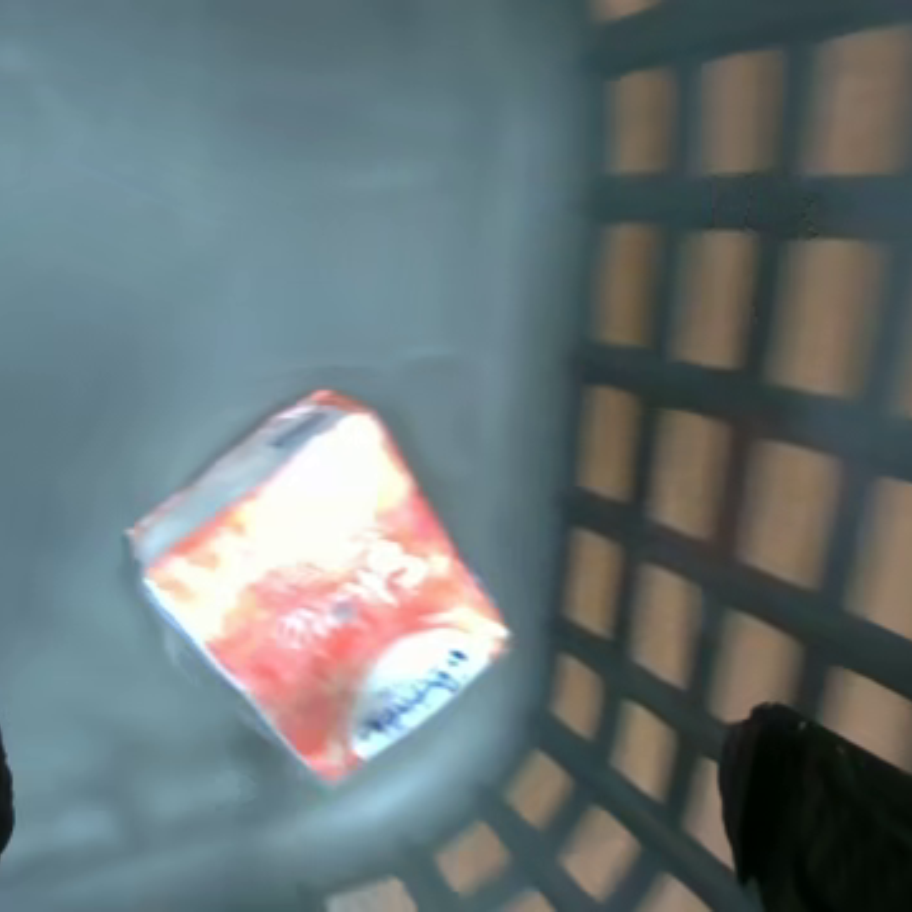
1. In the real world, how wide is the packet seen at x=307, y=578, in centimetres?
5.3 cm
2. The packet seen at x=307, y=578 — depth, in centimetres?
16.2 cm
